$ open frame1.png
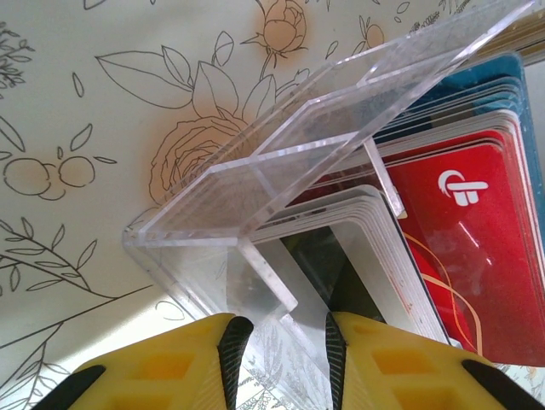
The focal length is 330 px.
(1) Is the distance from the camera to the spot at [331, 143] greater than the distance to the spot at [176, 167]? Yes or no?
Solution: No
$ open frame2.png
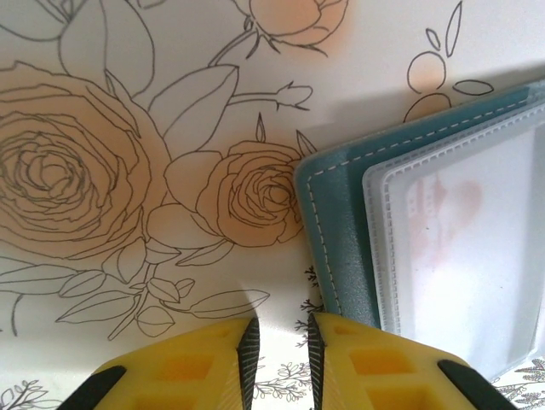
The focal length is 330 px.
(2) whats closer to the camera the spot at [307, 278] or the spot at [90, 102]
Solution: The spot at [90, 102]
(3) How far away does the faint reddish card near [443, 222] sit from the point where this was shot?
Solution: ~0.076 meters
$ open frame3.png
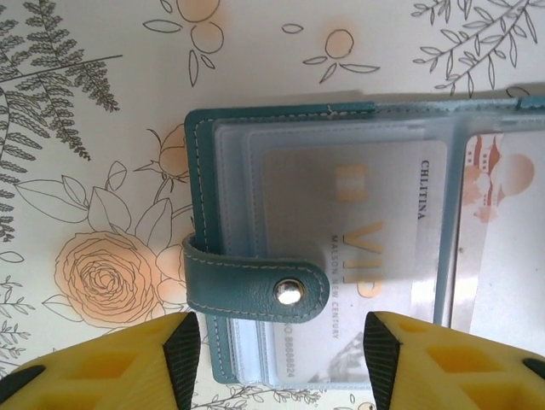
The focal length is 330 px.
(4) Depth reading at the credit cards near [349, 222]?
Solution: ~0.102 meters
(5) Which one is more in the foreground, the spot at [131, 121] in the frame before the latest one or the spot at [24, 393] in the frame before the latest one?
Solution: The spot at [131, 121] in the frame before the latest one
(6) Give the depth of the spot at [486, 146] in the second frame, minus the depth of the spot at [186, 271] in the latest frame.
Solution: -0.031 meters
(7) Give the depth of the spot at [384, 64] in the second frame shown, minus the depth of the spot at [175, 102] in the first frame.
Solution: -0.027 meters
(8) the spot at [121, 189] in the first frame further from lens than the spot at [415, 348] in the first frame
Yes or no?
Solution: Yes
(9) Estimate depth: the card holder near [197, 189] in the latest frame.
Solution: ~0.102 meters
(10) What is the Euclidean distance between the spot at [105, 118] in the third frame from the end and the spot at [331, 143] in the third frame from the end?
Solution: ~0.060 meters
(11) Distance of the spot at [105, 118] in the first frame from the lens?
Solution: ~0.088 meters
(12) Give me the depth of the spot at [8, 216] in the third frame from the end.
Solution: ~0.079 meters
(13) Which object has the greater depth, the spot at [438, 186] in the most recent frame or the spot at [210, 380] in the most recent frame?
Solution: The spot at [210, 380] in the most recent frame
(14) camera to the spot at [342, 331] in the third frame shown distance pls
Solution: ~0.114 meters
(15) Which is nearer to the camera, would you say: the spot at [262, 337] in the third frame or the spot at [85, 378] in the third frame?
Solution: The spot at [85, 378] in the third frame
